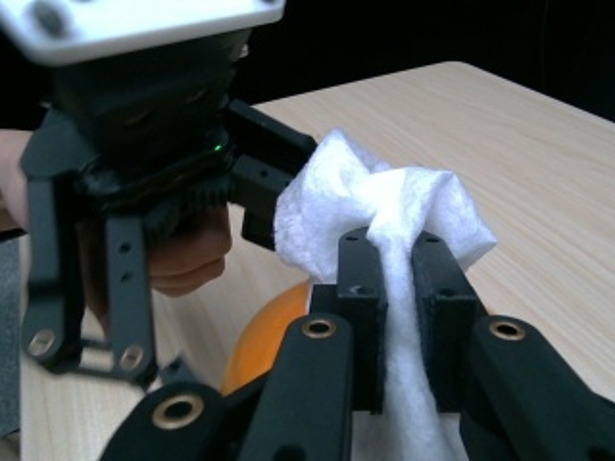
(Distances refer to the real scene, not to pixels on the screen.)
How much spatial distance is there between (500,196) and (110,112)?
333mm

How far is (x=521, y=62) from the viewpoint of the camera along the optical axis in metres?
1.41

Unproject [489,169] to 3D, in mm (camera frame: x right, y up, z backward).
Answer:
(178, 59, -394)

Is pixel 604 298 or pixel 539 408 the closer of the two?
pixel 539 408

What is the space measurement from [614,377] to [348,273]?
9.05 inches

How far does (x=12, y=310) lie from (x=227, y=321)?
1.20m

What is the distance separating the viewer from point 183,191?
0.15 metres

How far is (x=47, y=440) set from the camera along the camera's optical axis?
22.3 cm

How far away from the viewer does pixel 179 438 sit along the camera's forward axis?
0.05m

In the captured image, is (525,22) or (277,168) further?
(525,22)

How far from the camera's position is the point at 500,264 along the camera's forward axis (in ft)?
0.97

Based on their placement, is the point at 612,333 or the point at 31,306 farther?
the point at 612,333

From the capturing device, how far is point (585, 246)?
0.30 meters

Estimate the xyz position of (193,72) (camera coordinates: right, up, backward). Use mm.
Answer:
(-31, 43, -117)

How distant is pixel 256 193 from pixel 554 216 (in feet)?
0.94

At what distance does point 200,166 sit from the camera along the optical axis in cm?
15.0

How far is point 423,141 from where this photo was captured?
17.44 inches

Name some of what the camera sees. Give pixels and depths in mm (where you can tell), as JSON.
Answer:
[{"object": "wipe", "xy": [371, 196], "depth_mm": 95}, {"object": "toy", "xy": [270, 337]}]
